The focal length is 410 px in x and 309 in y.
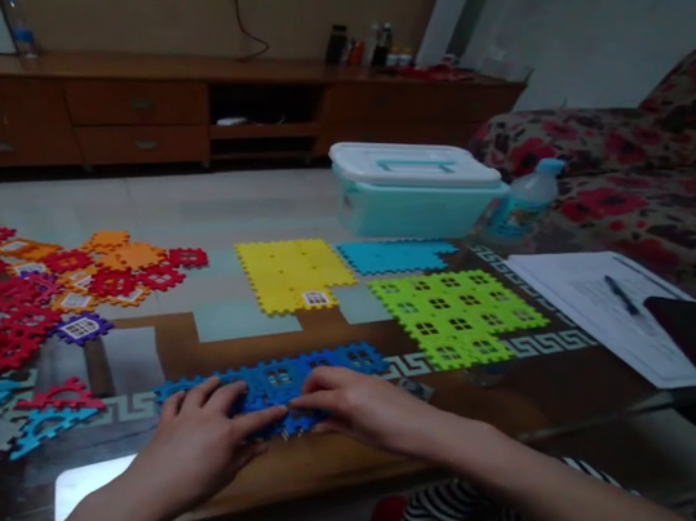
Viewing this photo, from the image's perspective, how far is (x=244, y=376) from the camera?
0.382 m

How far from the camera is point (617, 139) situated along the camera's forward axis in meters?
1.361

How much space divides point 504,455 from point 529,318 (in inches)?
12.97

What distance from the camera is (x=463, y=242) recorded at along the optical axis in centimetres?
76.9

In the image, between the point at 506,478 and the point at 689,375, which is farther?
the point at 689,375

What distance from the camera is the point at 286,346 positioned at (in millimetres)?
825

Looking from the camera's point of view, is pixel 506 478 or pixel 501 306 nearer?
pixel 506 478

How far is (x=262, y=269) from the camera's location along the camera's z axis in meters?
0.570

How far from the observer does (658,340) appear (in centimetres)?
59.5

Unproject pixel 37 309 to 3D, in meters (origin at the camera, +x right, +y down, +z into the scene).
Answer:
(-0.348, 0.070, 0.399)

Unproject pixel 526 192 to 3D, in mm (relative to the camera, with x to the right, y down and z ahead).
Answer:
(258, -129, 700)

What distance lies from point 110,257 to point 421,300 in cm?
42.6

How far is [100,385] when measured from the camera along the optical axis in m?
0.645

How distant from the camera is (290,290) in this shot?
0.535 m

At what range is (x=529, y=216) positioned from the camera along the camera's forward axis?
0.722 metres

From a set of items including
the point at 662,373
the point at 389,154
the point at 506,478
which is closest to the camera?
the point at 506,478

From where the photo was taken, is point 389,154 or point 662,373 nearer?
point 662,373

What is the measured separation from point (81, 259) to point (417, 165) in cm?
55.2

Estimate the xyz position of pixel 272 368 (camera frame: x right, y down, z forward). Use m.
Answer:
(-0.079, 0.150, 0.405)

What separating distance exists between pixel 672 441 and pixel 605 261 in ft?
2.069

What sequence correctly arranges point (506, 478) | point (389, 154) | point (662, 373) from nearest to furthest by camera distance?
point (506, 478)
point (662, 373)
point (389, 154)

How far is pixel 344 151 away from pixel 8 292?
0.568 metres

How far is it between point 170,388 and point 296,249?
13.46 inches
